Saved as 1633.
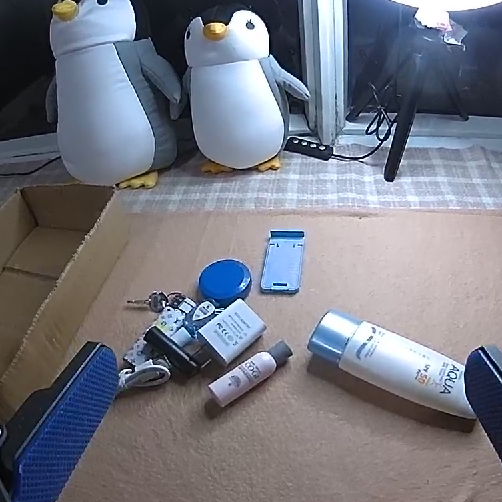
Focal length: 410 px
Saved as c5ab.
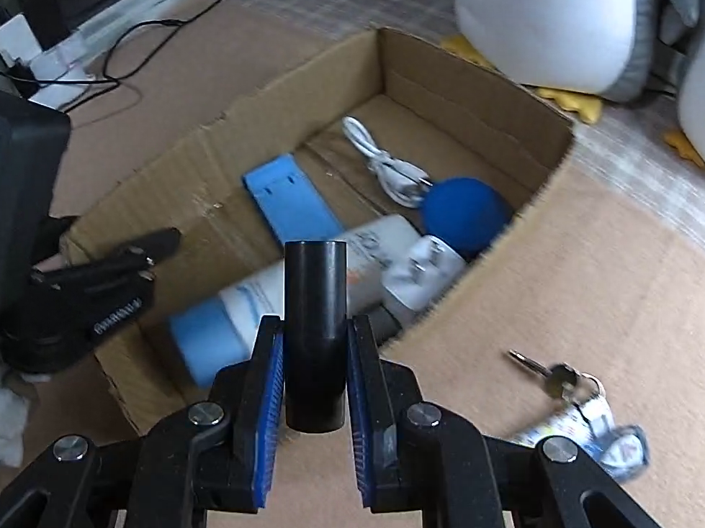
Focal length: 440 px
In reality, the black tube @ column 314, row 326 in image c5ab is 1.7 cm wide.
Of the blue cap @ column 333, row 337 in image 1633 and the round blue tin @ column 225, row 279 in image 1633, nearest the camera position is the blue cap.
